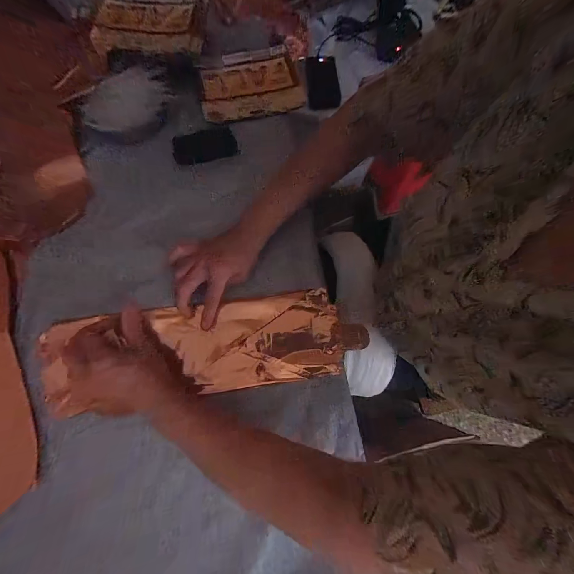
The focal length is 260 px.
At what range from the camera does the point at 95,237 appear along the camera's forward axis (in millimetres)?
415

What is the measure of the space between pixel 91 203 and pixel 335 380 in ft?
1.557

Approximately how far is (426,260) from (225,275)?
257 millimetres

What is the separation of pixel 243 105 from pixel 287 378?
494mm

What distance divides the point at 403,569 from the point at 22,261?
0.581m

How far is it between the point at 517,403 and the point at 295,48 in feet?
2.693

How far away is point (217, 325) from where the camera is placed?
0.387 meters

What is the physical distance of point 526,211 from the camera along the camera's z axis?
8.09 inches

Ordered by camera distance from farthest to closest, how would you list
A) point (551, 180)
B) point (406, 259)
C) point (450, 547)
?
point (406, 259), point (551, 180), point (450, 547)

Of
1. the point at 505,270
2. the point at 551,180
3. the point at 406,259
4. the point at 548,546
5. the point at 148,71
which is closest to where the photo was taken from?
the point at 548,546

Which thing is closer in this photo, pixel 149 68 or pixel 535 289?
pixel 535 289

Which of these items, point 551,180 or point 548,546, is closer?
point 548,546

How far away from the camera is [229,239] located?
39.7cm

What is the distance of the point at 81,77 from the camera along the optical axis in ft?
1.472

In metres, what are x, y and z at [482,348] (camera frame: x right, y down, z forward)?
(0.171, 0.053, 0.231)

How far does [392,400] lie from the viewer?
0.482 meters

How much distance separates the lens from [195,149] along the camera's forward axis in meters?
0.461

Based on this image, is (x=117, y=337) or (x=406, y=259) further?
(x=117, y=337)

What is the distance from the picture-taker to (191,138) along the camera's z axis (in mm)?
462

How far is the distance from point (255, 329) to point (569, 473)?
31.7cm

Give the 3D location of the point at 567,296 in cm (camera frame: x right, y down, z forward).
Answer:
(19.5, 0.7, 18.3)

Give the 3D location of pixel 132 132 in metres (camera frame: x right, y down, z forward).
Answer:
(-0.267, -0.267, 0.457)

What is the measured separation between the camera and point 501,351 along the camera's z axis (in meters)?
0.216
